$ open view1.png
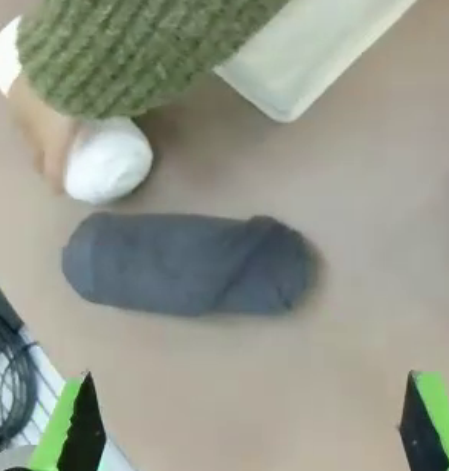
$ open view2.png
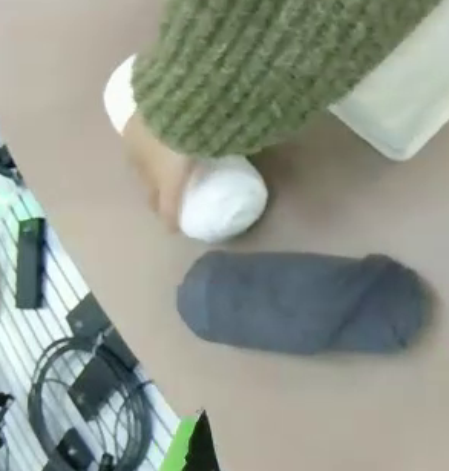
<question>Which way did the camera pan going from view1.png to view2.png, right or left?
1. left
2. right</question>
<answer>1</answer>
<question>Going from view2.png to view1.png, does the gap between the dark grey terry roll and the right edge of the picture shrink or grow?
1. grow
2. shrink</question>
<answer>1</answer>
